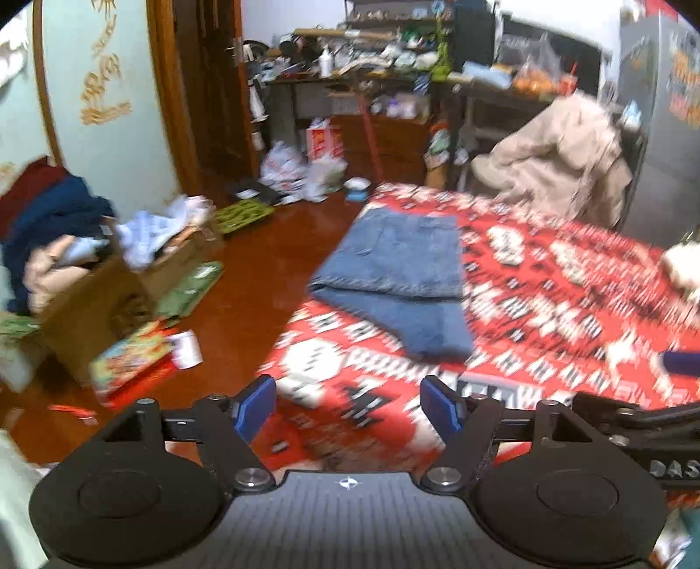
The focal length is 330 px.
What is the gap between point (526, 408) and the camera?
0.304 m

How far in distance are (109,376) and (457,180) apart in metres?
1.770

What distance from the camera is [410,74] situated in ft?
4.428

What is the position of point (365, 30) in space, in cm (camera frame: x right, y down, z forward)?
(9.7, -163.4, 141.9)

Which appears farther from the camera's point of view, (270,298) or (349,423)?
(270,298)

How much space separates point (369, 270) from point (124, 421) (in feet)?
1.227

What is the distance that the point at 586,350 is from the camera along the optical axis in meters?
0.352

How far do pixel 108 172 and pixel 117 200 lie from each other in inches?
5.82

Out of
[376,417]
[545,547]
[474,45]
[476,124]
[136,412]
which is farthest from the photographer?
[476,124]

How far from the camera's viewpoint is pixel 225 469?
61 millimetres

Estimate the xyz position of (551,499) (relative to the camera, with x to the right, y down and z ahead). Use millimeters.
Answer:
(40, 38, 47)

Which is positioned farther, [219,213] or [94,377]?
[219,213]

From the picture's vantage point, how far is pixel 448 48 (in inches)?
46.36

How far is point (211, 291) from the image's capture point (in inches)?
50.05

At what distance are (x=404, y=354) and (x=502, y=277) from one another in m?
0.223

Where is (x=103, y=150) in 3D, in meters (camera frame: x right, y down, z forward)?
(-1.080, -0.679, 0.996)

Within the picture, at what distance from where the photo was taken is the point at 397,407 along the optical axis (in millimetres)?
315

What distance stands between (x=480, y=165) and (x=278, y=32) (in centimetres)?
164.3

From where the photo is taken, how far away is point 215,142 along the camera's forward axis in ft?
7.127

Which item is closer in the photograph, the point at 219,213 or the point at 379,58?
the point at 379,58

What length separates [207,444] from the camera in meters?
0.071

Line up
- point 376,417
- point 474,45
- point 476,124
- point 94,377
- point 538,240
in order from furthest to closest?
point 476,124
point 474,45
point 94,377
point 538,240
point 376,417

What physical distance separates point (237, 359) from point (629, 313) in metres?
1.054
